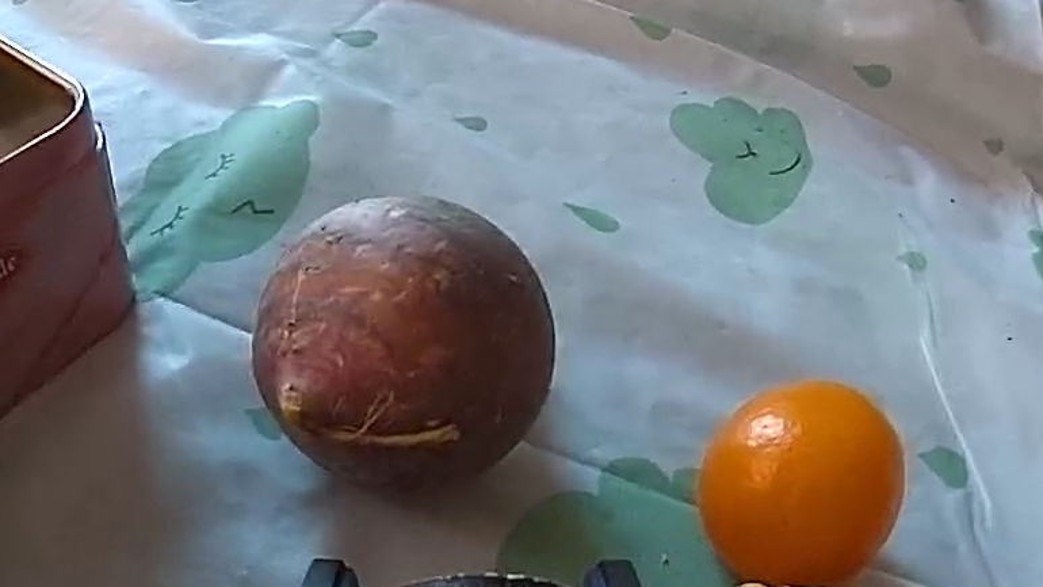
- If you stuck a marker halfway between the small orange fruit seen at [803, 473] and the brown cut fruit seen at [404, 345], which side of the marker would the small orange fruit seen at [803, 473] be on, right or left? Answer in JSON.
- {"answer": "right"}
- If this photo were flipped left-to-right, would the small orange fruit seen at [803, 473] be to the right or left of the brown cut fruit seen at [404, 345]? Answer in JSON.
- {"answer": "left"}
